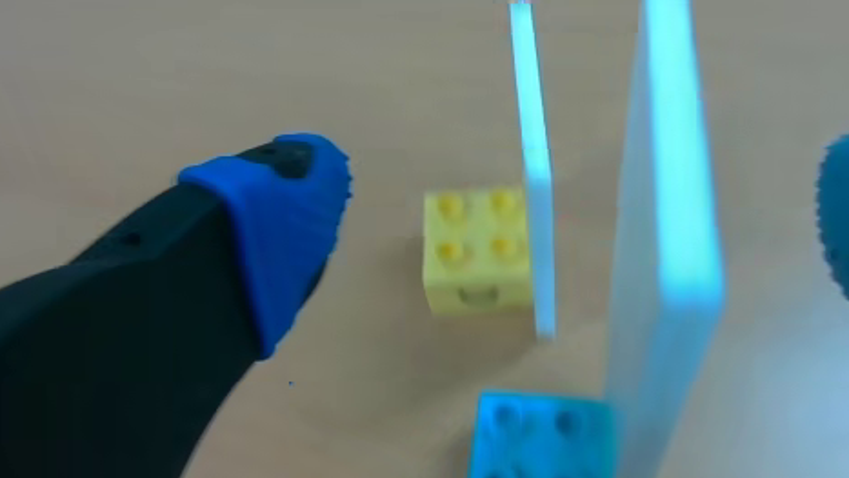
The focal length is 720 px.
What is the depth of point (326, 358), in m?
0.212
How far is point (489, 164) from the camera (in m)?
0.256
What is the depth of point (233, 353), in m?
0.094
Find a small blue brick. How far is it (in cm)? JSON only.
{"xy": [544, 448], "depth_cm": 16.4}
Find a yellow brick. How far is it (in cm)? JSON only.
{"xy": [475, 273], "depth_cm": 20.5}
